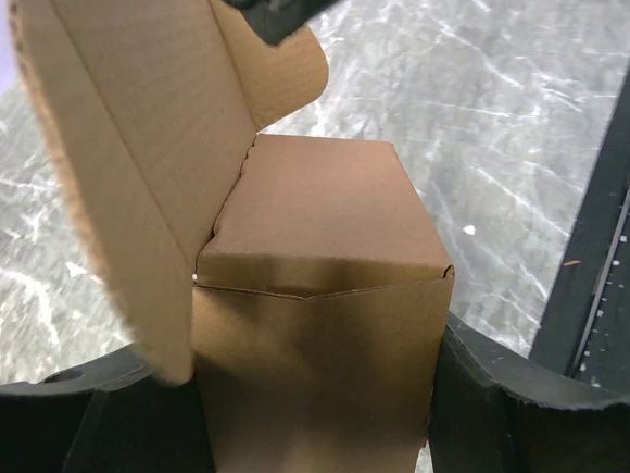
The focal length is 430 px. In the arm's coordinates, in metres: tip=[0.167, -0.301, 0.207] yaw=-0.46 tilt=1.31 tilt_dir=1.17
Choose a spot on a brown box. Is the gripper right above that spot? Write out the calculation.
Brown box: pixel (307, 323)
Spot straight below the gripper: (329, 301)
Gap right in the image ~ 0.010 m (measured parallel to the ground, though from here the point appears left of the landing spot)
Gap up in the image ~ -0.022 m
Image right, in the arm's axes = (cos(yaw), sin(yaw)) = (cos(-0.46), sin(-0.46)) = (0.896, -0.444)
Image up, in the arm's axes = (-sin(yaw), cos(yaw)) = (0.444, 0.896)
Move = gap right * image right + gap up * image up = 0.010 * (0.896, -0.444) + (-0.022) * (0.444, 0.896) = (-0.001, -0.024) m
Goal = tip + move = (0.167, -0.301) + (-0.001, -0.024) = (0.166, -0.325) m
Length of the move = sqrt((-0.001)**2 + (-0.024)**2) = 0.024 m
Lined up (within 0.02 m)? 0.024 >= 0.02, so no
